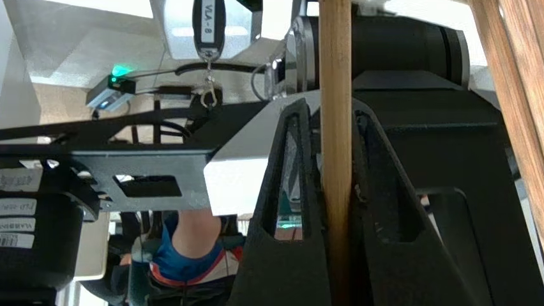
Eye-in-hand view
Checking: how far is the spot at (458,144) from the spot at (482,283)? Give it in cm. Answer in JSON. Answer: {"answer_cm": 11.1}
Where along the depth axis is the spot at (521,272), counting from the camera? Give it in cm. Answer in JSON. Answer: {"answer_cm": 30.0}
depth check: the spot at (150,156) beyond the spot at (366,71)? Answer in JSON. Answer: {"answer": false}
As seen in the photo, which lies farther from the camera: the spot at (482,283) or the spot at (235,196)? Answer in JSON. Answer: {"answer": "spot at (235,196)"}
How far does the spot at (458,144) lie from the point of view of this shot? Give it in cm. Answer in JSON. Answer: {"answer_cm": 34.7}
Could you work out the distance between the spot at (150,156) and the spot at (521,272)? Give it in cm. Answer in JSON. Answer: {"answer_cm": 29.3}
how far away is the spot at (46,201) from the camera in this shot
Give it in cm. Answer in JSON. Answer: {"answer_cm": 34.6}
